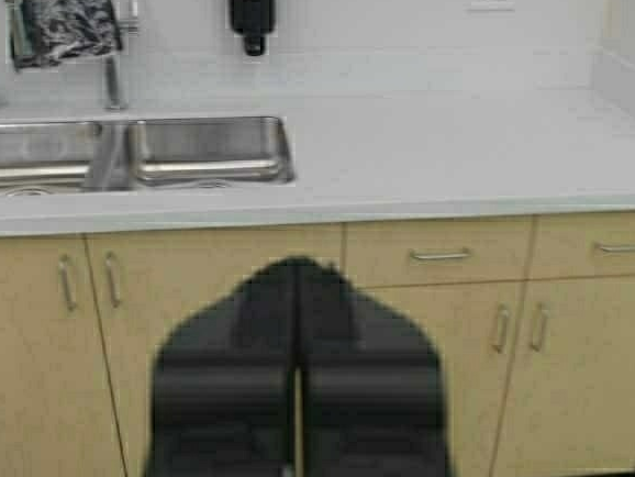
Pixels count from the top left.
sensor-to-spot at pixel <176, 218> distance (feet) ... 4
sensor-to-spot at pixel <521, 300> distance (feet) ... 4
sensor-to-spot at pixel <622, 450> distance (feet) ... 5
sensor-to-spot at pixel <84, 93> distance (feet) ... 5
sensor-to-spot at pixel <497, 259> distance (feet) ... 4
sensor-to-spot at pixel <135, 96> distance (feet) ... 5
